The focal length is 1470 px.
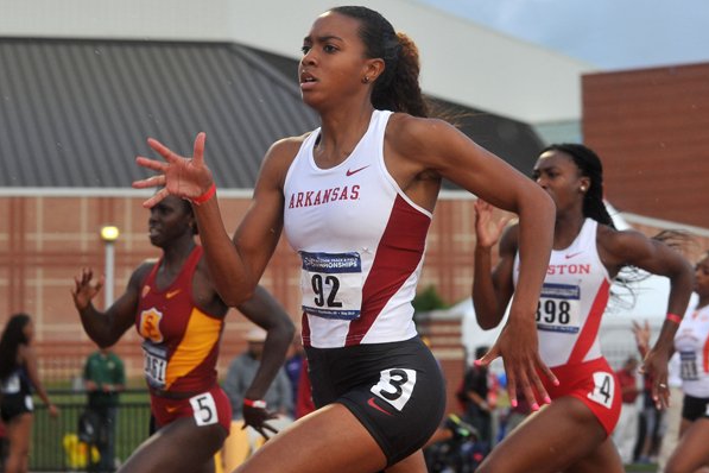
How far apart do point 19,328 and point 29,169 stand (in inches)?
1145

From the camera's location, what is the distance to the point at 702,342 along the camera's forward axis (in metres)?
11.0

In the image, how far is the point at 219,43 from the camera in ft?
171

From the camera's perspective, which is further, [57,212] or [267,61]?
[267,61]

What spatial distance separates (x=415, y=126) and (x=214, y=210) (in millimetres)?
749

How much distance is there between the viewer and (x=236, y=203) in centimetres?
4194

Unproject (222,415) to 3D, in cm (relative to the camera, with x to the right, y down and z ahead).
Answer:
(-67, 90, 743)

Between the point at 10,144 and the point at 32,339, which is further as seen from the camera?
the point at 10,144

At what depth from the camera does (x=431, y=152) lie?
198 inches

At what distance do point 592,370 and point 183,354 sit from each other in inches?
80.9

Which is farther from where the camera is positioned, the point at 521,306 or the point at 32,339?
the point at 32,339

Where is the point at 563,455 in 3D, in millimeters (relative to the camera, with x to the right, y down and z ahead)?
(958, 1004, 6734)

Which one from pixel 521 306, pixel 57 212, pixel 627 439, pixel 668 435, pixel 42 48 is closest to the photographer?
pixel 521 306

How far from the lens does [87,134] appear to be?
1725 inches

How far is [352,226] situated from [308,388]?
4.66 metres

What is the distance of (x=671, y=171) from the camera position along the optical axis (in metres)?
49.8

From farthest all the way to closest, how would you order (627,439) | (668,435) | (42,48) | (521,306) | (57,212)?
(42,48), (57,212), (627,439), (668,435), (521,306)

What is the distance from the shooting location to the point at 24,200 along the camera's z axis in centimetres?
4163

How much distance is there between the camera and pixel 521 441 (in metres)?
6.59

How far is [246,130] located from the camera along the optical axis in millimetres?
45158

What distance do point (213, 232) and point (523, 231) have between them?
1.06 meters

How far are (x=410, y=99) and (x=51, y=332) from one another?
37755 mm

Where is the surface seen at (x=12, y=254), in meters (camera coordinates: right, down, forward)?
(-9.71, 0.52, 41.72)
